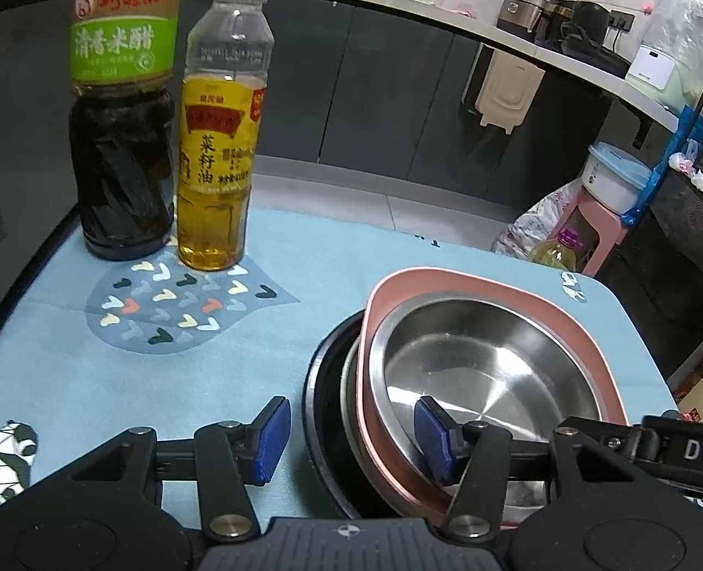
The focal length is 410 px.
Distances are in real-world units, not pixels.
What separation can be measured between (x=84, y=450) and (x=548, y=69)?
1.560m

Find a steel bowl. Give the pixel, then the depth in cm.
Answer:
(479, 366), 19.5 cm

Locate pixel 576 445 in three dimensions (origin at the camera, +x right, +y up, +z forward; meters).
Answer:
(0.054, -0.037, 0.082)

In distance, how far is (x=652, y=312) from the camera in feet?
2.573

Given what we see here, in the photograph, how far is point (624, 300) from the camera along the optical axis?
87.1cm

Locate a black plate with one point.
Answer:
(318,382)

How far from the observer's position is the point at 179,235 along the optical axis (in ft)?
0.914

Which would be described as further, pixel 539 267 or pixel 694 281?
pixel 694 281

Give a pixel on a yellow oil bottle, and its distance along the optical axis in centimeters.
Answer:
[221, 126], 22.0 centimeters

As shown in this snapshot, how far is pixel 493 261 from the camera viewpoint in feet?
1.302

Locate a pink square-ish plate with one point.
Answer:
[511,290]

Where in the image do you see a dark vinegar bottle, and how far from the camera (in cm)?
(123,110), 21.0 cm

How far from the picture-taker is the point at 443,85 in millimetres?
1234

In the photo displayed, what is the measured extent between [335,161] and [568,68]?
2.825ft

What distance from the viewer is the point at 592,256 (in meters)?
0.973

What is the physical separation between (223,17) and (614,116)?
1.604 m

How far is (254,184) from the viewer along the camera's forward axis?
1389 millimetres

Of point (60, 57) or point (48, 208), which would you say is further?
point (48, 208)

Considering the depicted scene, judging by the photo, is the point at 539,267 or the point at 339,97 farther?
the point at 339,97

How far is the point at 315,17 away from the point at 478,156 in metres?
0.760

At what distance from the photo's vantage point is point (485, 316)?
0.195 m

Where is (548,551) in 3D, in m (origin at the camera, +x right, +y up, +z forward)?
(0.031, -0.040, 0.048)
